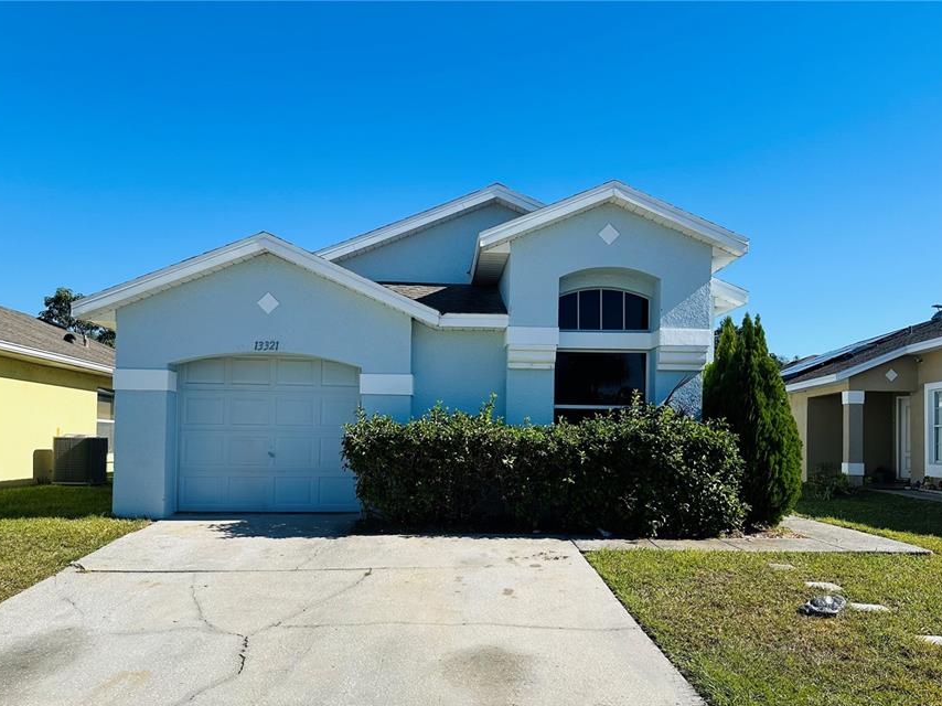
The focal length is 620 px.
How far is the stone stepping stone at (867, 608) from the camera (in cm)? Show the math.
Endpoints: (849, 607), (889, 610)
Physical size ≈ 36.7 cm
Apparent size = √((889 − 849)² + (610 − 607)²) = 40 px
Depth = focal length × physical size / apparent size = 620 × 36.7 / 40 = 568.9 cm
